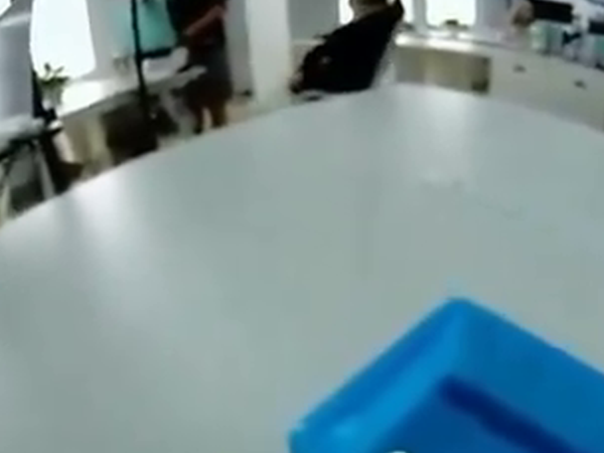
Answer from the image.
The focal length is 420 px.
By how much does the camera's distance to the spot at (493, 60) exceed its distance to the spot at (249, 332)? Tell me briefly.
Depth difference is 197.8 cm.
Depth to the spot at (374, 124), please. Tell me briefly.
Approximately 71.5 cm.
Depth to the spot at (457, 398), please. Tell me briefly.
Maybe 20.7 cm.
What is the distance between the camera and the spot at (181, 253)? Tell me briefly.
The spot at (181, 253) sits about 38.8 cm away.
